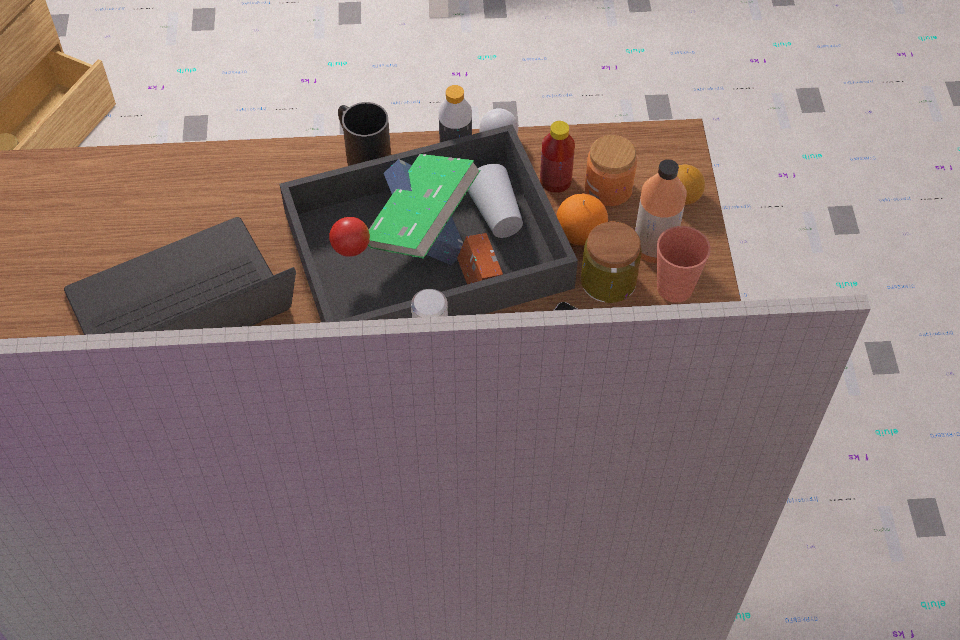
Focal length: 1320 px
The cup at (496, 200) sits 2.12 m from the camera.
Looking through the camera, the jar at (611, 170) is about 2.13 m away.
The laptop at (185, 286) is at a depth of 2.10 m.
From the lens, the spot at pixel (622, 159) is about 2.14 m away.
The range from the camera to the bottle at (557, 158) is 2.15 m.
The vector from the cup at (496, 200) to the laptop at (185, 286) has a length of 0.51 m.
The spot at pixel (902, 27) has a depth from the camera of 3.49 m.
In this image, the depth of the spot at pixel (374, 307) is roughly 2.09 m.
